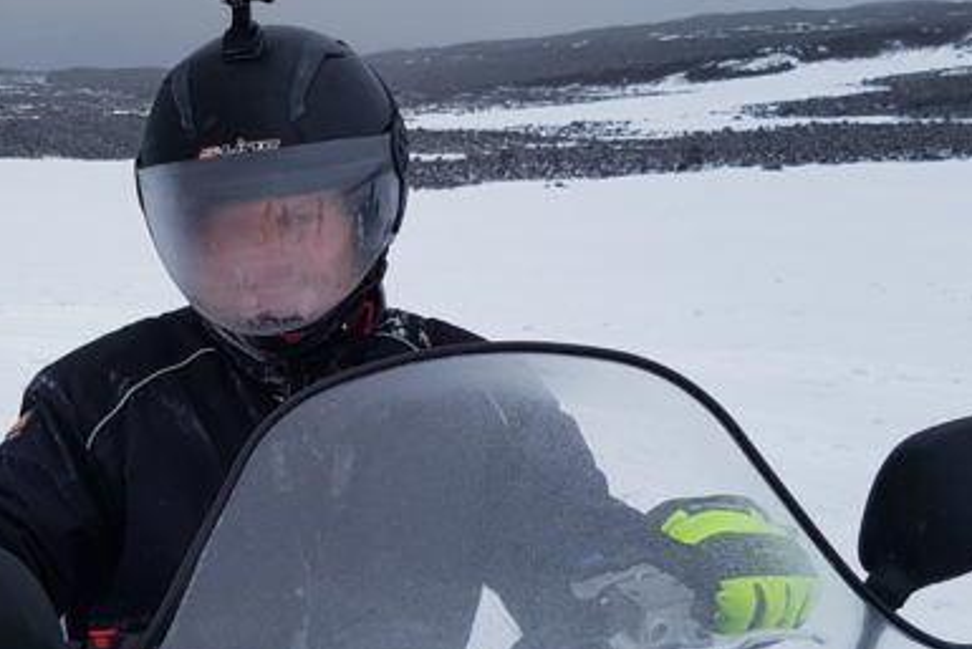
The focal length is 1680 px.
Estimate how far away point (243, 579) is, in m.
1.07
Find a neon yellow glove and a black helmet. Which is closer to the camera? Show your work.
Neon yellow glove: pixel (738, 564), depth ~ 112.5 cm
Black helmet: pixel (273, 185), depth ~ 157.3 cm
Compare the depths: 112.5 < 157.3
Closer: neon yellow glove
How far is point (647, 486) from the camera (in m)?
1.15
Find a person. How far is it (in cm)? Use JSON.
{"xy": [263, 337], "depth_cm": 159.8}
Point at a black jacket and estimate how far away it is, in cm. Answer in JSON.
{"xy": [185, 438], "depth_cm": 167.1}
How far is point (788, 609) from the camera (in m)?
1.12
